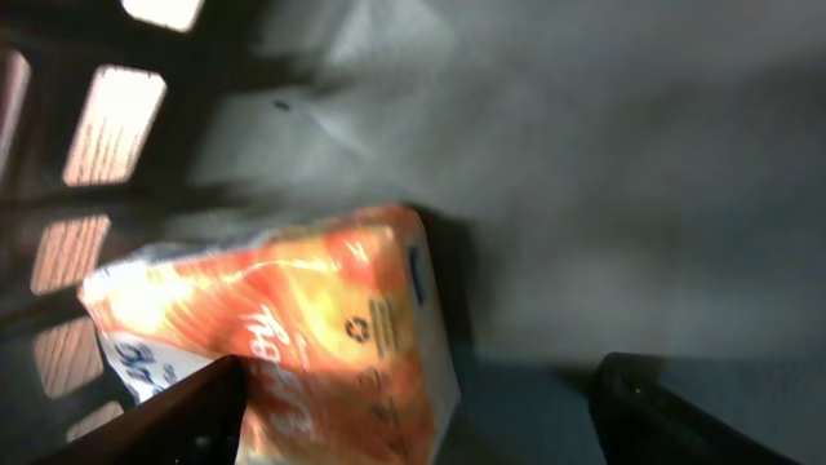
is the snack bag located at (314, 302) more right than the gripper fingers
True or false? False.
